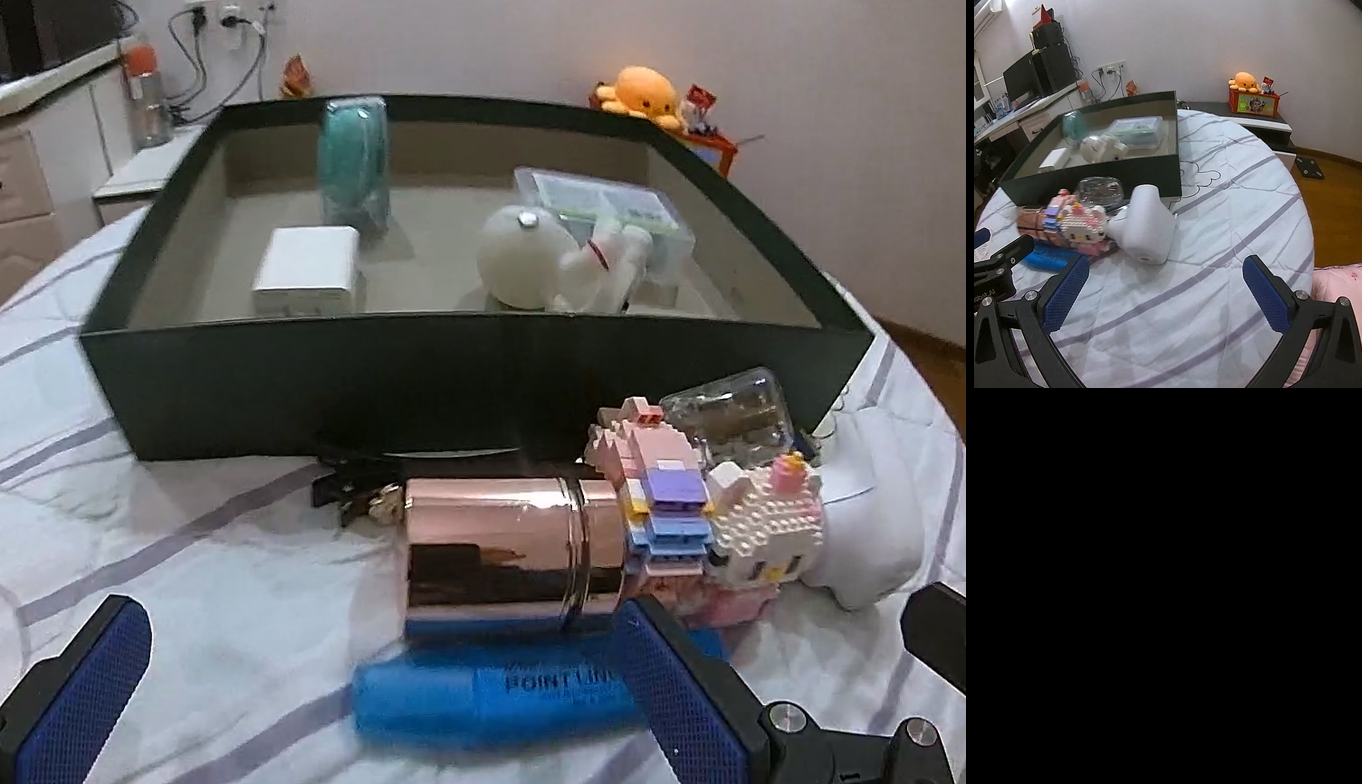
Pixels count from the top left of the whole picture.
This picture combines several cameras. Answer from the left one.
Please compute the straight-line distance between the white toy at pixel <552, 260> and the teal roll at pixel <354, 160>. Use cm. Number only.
11.1
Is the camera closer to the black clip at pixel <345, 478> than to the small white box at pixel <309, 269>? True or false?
true
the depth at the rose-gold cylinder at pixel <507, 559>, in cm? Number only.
11.8
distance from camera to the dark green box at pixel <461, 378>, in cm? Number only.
16.3
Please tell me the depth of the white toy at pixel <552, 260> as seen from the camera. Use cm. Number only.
20.9
